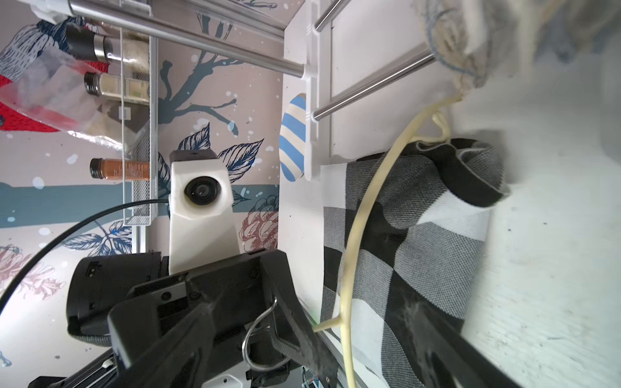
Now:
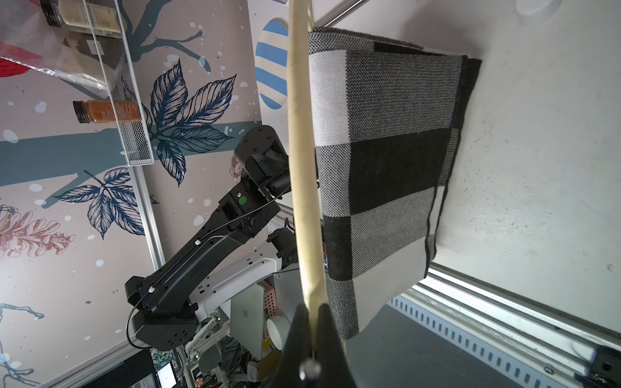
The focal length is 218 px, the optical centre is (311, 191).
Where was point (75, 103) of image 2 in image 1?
[93, 160]
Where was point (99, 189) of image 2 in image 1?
[102, 239]
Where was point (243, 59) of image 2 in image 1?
[273, 125]
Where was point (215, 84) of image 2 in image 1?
[240, 147]
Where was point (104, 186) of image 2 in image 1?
[107, 236]
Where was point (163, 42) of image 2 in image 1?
[197, 107]
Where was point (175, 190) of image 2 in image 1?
hidden
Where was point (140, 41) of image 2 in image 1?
[175, 106]
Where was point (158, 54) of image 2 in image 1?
[190, 118]
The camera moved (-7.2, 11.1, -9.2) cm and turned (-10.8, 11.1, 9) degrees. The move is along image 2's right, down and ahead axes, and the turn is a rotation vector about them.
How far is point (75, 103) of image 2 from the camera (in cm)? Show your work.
In image 1: (93, 160)
Lens distortion: small
Without the rotation = (93, 160) rotated by (10.8, -11.1, -9) degrees = (-32, 152)
Shift in x = -32 - 75 = -107 px
Pixels from centre = -32 - 311 = -343 px
Depth = (focal length × move right - pixels from centre × move ahead) / shift = (218 × (-7.2) - (-343) × (-9.2)) / (-107) = (-1569.6 - 3155.6) / (-107) = -4725.2 / (-107) = 44.2 cm
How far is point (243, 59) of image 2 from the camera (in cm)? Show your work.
In image 1: (273, 125)
Lens distortion: small, but non-square pixels can throw off triangulation
Depth ≈ 72.9 cm
